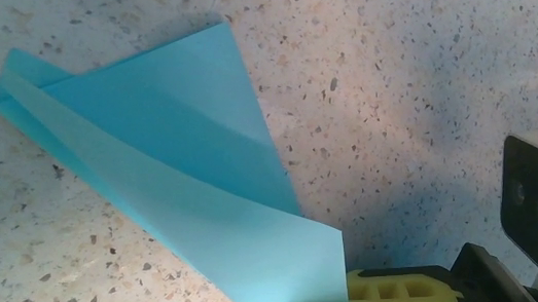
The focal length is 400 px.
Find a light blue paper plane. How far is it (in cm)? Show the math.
Pixel: (160, 128)
Edges: (139, 225), (252, 89)
Apparent size = sqrt((252 - 139)**2 + (225 - 89)**2) = 177 px
Real size ~ 6.2 cm
Depth = focal length * real size / apparent size = 400 * 6.2 / 177 = 14.0 cm
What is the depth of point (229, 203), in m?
0.124
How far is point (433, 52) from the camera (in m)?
0.196
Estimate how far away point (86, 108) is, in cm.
11.8
